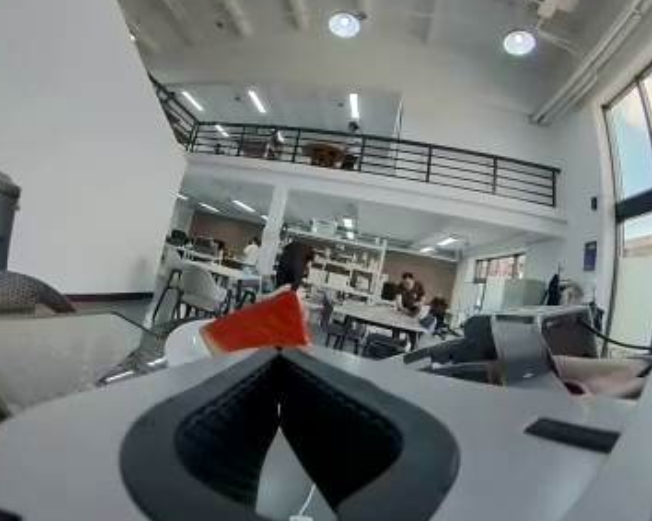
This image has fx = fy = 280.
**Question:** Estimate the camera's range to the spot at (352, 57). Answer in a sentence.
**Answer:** From the lens, the spot at (352, 57) is about 493cm away.

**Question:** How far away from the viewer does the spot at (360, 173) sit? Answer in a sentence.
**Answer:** From where the picture was taken, the spot at (360, 173) is about 475cm away.

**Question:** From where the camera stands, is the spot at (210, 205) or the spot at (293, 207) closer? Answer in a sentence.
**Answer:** Depth-wise, of the spot at (210, 205) and the spot at (293, 207), the nearer is the spot at (293, 207).

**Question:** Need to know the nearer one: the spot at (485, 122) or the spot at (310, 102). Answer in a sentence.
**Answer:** Out of the spot at (485, 122) and the spot at (310, 102), closest to the camera is the spot at (485, 122).

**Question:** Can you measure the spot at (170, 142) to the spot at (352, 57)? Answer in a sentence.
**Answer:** The Euclidean distance from the spot at (170, 142) to the spot at (352, 57) measures 431cm.

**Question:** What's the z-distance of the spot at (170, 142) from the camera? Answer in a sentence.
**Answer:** The camera depth at the spot at (170, 142) is 289cm.

